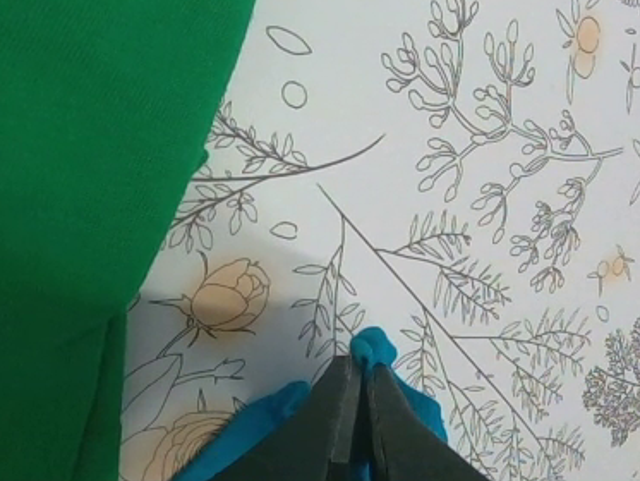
Question: Could you estimate how far the point at (320, 136) is from the camera?
(a) 96mm (b) 159mm (c) 262mm (d) 431mm
Answer: b

Question: The point at (320, 136) and the point at (489, 215): distance?
(a) 142mm (b) 61mm (c) 93mm (d) 40mm
Answer: b

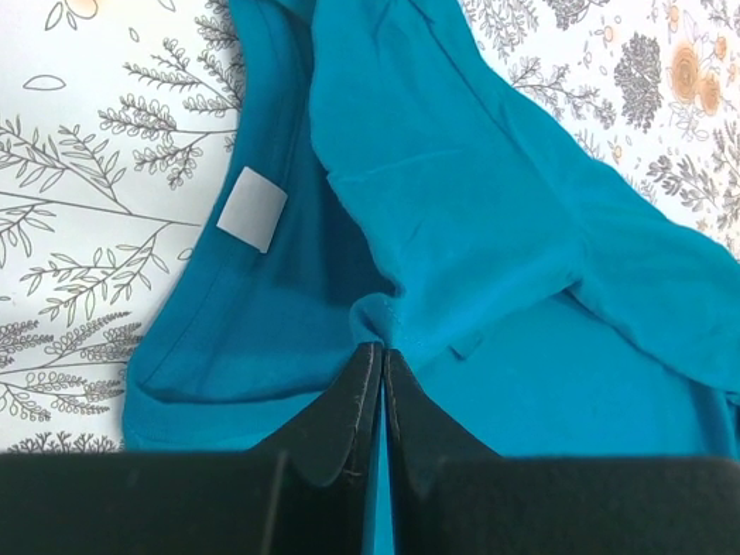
Question: Could you estimate how far the point at (452, 551) is from the camera?
(a) 29mm (b) 15mm (c) 4mm (d) 8mm
Answer: a

Question: The point at (708, 534) and the point at (716, 188): distance?
(a) 2135mm (b) 1310mm (c) 803mm (d) 493mm
Answer: d

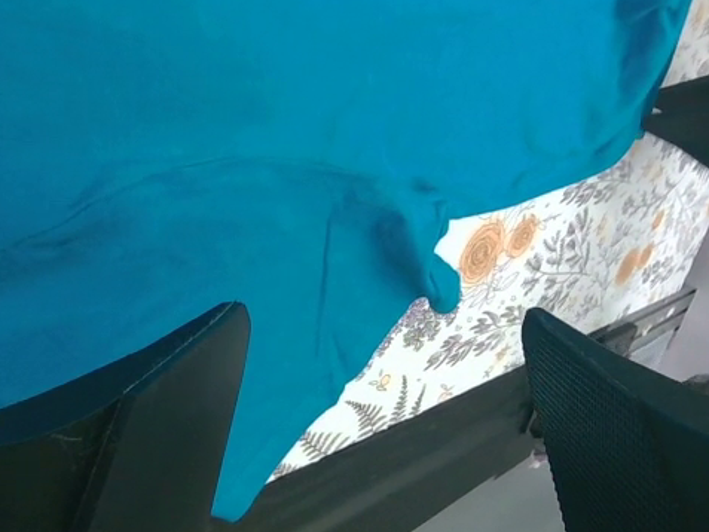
Question: Could you estimate how far the point at (271, 63) is from the camera?
(a) 188mm (b) 353mm (c) 100mm (d) 663mm
Answer: a

Question: The point at (610, 201) and the point at (8, 462): distance?
(a) 284mm (b) 117mm (c) 443mm (d) 182mm
Answer: c

